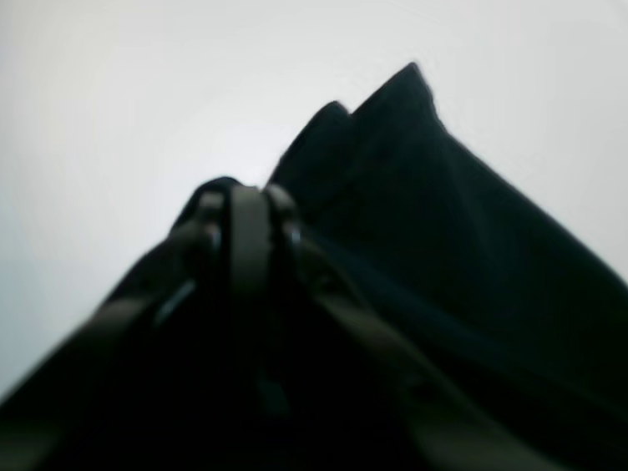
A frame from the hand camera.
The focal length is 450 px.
[request] Tell me how far into the scene the surface at x=22, y=193 sits, measured from the camera.
[reply] about 150 millimetres
[request] Quick check: how far is the surface at x=317, y=281 from the surface at x=87, y=6?
[reply] about 184 millimetres
[request] Between the surface at x=317, y=281 and the surface at x=470, y=82, how much farther out is the latter?
[reply] about 173 millimetres
[request] How long would a straight line from the surface at x=265, y=142 to the surface at x=432, y=404 be?
[reply] about 152 millimetres
[request] What distance separates the surface at x=265, y=142 from the camera?
[reply] about 198 millimetres
[request] How far away does the surface at x=517, y=153 sit from the point where this was shot?
[reply] about 253 millimetres
[request] Of the surface at x=432, y=404 and the surface at x=87, y=6, which lies nearer to the camera?
[reply] the surface at x=432, y=404
